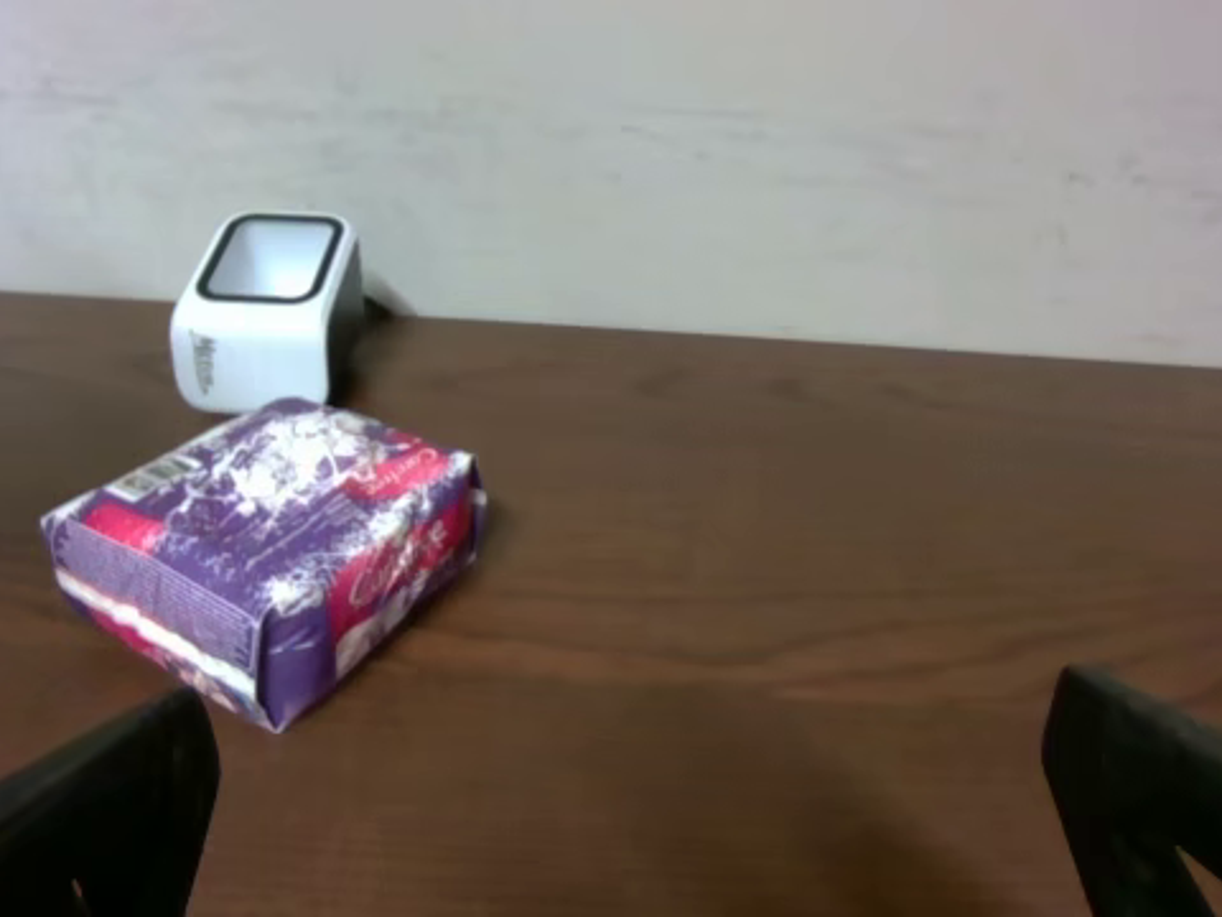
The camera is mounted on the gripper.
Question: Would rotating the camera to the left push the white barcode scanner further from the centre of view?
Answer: No

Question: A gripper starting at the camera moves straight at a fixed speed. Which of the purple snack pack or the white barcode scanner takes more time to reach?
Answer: The white barcode scanner

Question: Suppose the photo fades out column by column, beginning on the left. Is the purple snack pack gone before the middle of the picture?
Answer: Yes

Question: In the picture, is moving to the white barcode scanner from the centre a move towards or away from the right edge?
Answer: Away from

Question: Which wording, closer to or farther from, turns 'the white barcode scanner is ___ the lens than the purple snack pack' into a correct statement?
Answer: Farther from

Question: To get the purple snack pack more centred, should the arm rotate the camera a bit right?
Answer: No

